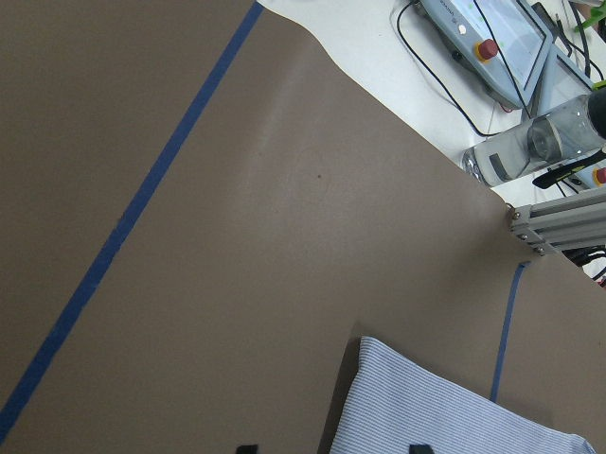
- If I'm looking through this camera, how far away is point column 47, row 95, in m? A rough figure will do.
- 0.30 m
- For this image, is point column 484, row 152 less than 0.3 m away from the camera?
- No
- Figure out whether point column 159, row 216 or point column 291, row 94 is nearer the camera.
- Point column 159, row 216
- Depth reading at point column 305, row 232, in m? A rough figure will do.
- 0.38 m
- Tell me the distance between point column 484, row 152 and point column 333, row 79. Report lengths in m. A rough figure will do.
- 0.32 m
- What's the distance to point column 333, row 79 from the camera position, in m? A rough figure will do.
- 0.43 m
- How far from the camera would you say point column 202, row 310 is, in m? A rough figure will do.
- 0.32 m
